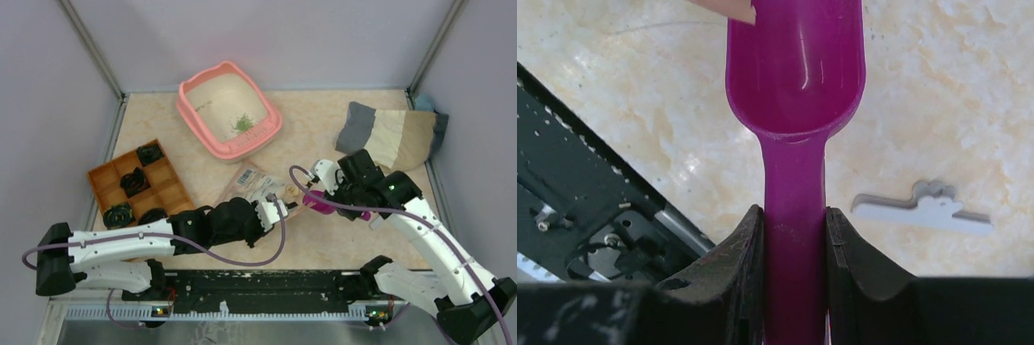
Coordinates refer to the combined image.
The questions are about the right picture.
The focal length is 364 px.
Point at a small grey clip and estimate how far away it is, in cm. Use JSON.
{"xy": [922, 208], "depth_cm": 33.5}
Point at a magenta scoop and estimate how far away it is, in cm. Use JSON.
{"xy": [797, 42], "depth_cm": 17.1}
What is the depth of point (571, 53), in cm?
25.1
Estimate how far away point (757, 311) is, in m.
0.097
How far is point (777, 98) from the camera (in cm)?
16.6
